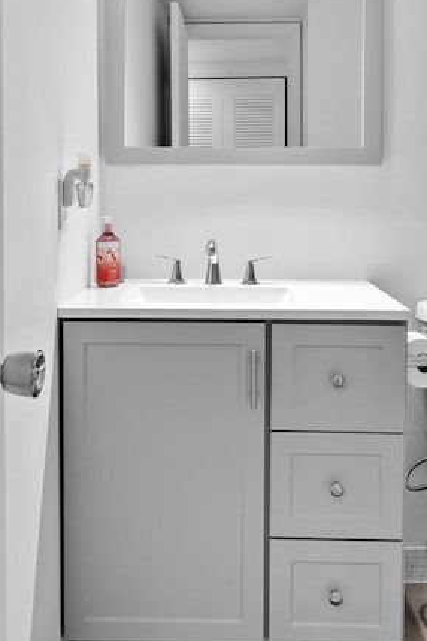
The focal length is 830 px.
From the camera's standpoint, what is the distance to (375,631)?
2086 mm

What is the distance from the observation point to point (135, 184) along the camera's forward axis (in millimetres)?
2564

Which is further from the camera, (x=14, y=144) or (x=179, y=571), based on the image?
(x=179, y=571)

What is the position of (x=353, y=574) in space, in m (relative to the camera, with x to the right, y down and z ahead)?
(0.34, 0.60, 2.07)

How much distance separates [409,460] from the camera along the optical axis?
8.62 feet

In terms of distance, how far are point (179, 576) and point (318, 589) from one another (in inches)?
13.2

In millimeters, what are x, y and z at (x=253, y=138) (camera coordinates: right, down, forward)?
(122, -564, 2524)

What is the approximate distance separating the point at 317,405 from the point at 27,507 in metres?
0.71

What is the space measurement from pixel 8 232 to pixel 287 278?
125 cm

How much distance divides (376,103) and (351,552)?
1.29 metres

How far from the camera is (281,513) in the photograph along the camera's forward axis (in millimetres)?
2056

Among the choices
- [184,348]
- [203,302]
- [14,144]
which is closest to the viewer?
[14,144]

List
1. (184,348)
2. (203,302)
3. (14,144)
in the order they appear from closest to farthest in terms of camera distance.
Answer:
(14,144)
(184,348)
(203,302)

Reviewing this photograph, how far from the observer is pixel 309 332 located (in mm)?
2002

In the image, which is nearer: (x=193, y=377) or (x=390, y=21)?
(x=193, y=377)

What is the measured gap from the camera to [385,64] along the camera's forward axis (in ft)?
8.18

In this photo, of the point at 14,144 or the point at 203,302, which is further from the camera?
the point at 203,302

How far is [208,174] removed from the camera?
101 inches

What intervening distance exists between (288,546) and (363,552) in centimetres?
18

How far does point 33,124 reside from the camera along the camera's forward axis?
167 cm

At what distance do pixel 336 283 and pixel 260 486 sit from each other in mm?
771

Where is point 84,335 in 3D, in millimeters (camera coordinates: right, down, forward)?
(-309, 31, 2019)

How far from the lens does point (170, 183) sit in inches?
101
